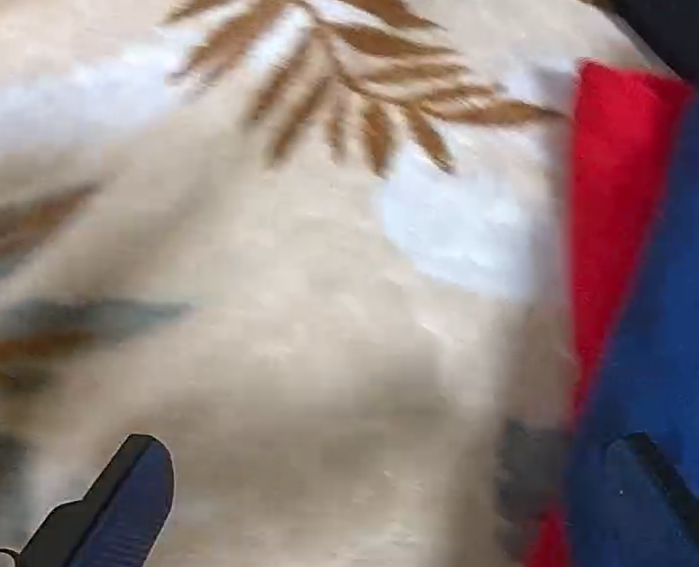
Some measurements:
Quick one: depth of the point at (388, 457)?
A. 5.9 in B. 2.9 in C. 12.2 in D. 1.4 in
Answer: A.
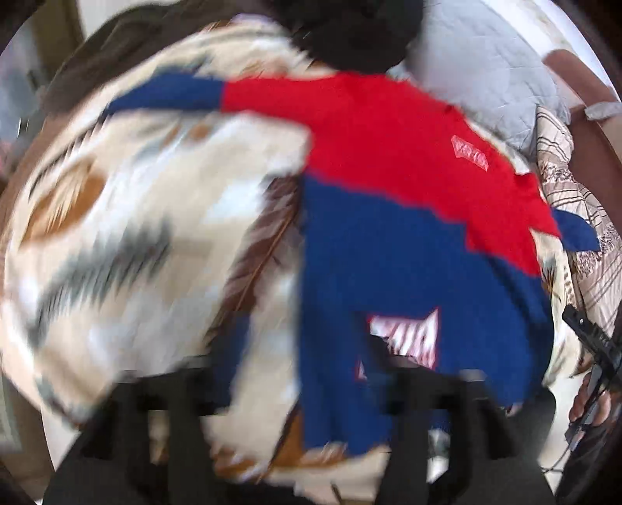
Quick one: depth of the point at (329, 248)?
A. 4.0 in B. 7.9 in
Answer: B.
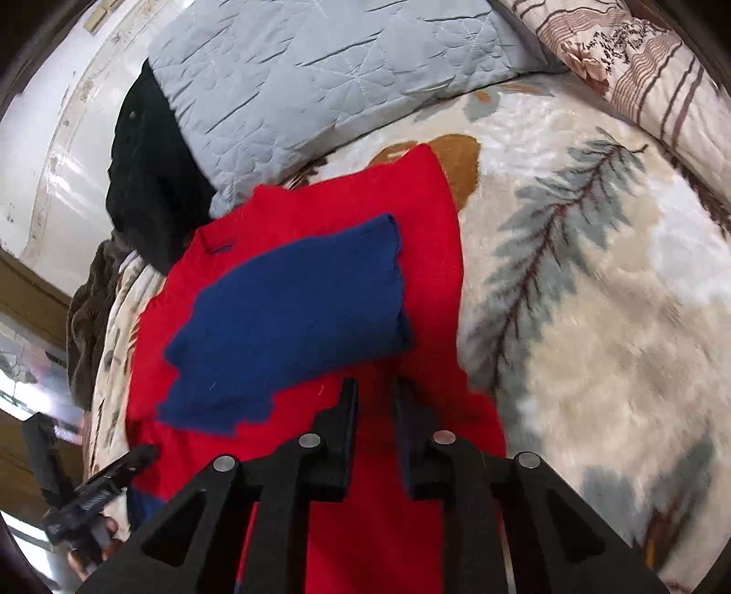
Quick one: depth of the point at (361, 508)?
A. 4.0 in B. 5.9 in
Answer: A.
